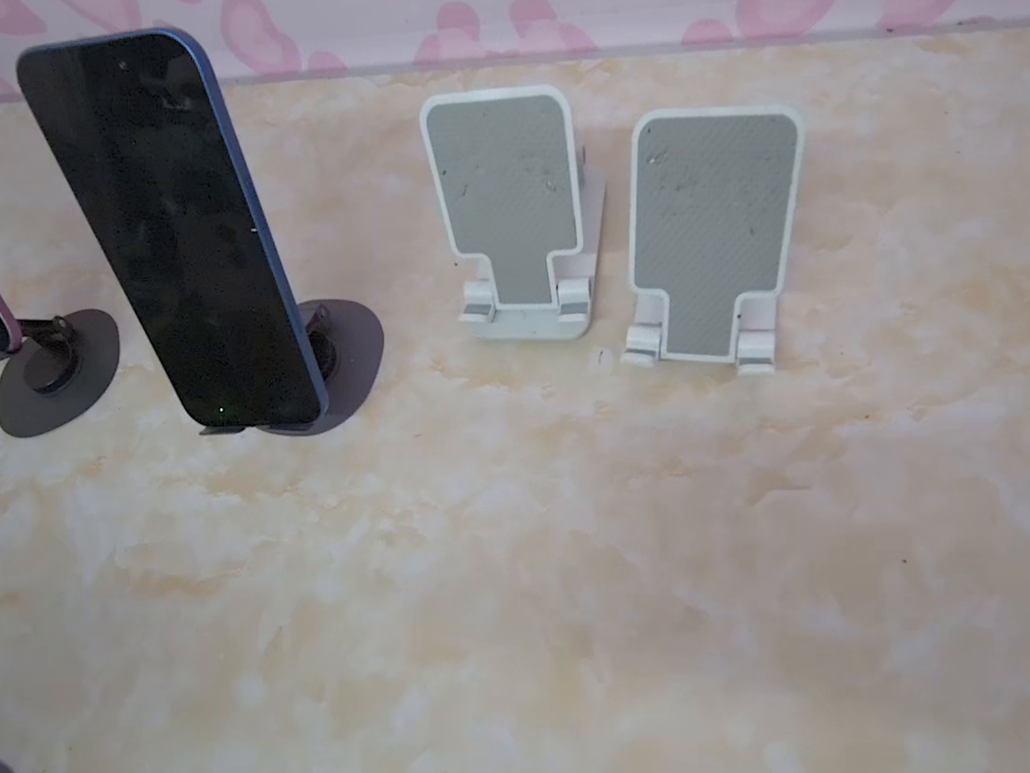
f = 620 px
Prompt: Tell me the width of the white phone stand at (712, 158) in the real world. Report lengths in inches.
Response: around 2.5 in

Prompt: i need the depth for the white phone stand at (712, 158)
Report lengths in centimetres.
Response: around 24.2 cm

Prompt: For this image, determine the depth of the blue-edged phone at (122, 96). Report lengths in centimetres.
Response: around 21.7 cm

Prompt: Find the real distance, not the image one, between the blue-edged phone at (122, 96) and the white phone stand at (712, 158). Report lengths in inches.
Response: around 8.5 in

